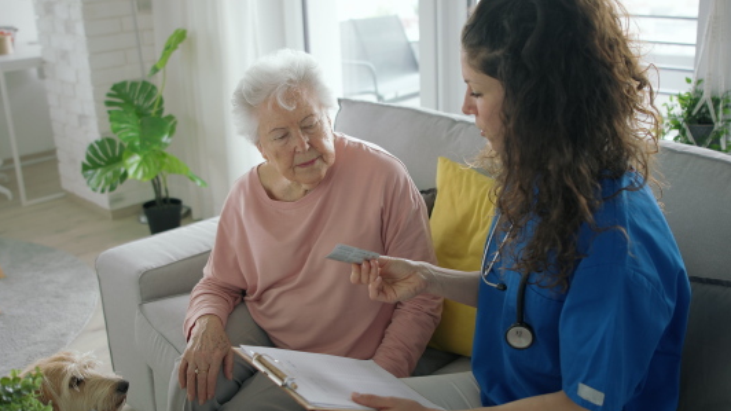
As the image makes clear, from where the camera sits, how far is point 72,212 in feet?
14.1

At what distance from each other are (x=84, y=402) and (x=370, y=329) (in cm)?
62

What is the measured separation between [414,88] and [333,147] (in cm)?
149

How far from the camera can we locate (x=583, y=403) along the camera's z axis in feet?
3.74

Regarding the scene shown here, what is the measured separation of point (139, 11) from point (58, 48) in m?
0.50

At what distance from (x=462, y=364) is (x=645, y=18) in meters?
1.33

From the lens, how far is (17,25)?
5130 mm

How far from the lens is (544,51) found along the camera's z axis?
1.11 meters

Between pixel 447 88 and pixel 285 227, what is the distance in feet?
4.35

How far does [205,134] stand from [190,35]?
471 millimetres

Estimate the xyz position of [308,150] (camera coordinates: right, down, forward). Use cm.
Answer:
(-13, -12, 178)

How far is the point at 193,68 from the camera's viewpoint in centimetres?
375

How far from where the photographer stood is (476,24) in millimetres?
1185

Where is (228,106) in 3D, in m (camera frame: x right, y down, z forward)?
(-0.63, -0.45, 3.61)

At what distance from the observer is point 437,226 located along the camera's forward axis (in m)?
1.85

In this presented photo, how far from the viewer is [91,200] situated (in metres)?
4.28

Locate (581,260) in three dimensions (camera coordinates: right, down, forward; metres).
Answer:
(0.31, 0.08, 1.13)

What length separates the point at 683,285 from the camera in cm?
120

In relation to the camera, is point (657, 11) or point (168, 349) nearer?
point (168, 349)

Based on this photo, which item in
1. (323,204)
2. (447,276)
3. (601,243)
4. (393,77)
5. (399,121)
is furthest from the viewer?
(393,77)

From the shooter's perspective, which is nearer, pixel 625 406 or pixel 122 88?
pixel 625 406

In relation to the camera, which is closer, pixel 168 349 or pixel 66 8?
pixel 168 349

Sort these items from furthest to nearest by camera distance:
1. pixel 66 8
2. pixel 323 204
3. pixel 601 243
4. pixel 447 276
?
pixel 66 8 → pixel 323 204 → pixel 447 276 → pixel 601 243
